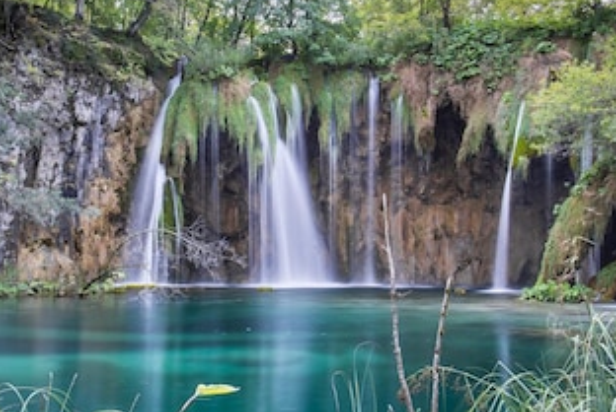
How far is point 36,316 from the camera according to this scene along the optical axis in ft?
39.2

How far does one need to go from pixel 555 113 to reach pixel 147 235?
34.9 feet

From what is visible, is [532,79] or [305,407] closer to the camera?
[305,407]

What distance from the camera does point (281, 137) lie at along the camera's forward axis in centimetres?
2086

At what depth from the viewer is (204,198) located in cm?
2097

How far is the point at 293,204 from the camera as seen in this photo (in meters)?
21.1

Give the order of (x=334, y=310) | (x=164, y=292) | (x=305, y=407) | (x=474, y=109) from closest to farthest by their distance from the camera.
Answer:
1. (x=305, y=407)
2. (x=334, y=310)
3. (x=164, y=292)
4. (x=474, y=109)

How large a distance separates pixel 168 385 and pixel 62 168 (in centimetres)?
1294

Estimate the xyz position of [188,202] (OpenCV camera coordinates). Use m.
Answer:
(-3.46, -0.10, 20.81)

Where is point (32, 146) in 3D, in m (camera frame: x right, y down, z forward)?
(-6.57, -1.40, 17.20)

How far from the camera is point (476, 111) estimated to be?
64.3 ft

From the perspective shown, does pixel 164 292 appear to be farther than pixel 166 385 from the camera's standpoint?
Yes

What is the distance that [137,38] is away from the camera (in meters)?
20.1

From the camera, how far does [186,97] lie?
19708 millimetres

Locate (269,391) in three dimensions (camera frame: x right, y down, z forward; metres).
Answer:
(-0.34, 1.65, 6.27)

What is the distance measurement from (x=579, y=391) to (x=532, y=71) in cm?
1677

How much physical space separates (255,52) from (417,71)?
482 cm

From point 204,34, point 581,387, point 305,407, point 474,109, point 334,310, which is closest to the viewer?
point 581,387

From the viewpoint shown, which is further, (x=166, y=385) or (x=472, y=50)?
(x=472, y=50)

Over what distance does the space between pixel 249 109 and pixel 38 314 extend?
9623 mm

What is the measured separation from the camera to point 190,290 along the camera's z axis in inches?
722

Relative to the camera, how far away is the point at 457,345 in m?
8.67

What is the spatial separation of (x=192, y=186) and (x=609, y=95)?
1173cm
